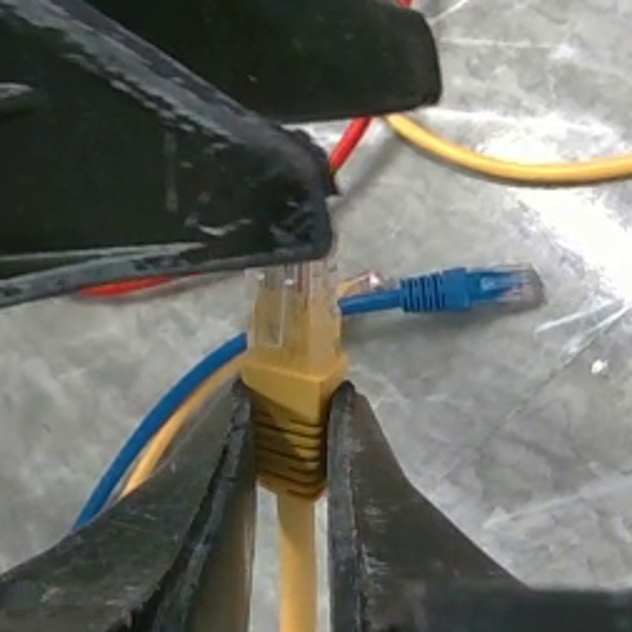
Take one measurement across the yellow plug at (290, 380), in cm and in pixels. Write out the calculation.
Real span ≈ 1.4 cm
Edges: (246, 380), (340, 380)
Span in the image = 340 - 246 = 94 px
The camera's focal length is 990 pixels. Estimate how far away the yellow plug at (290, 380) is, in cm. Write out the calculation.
Distance from the camera = focal length × real span / span in the image = 990 × 1.4 / 94 = 14.7 cm
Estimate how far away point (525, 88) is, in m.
0.34
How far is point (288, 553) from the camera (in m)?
0.15
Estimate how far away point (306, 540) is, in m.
0.15
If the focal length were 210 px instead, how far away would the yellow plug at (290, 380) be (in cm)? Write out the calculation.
Distance from the camera = focal length × real span / span in the image = 210 × 1.4 / 94 = 3.1 cm
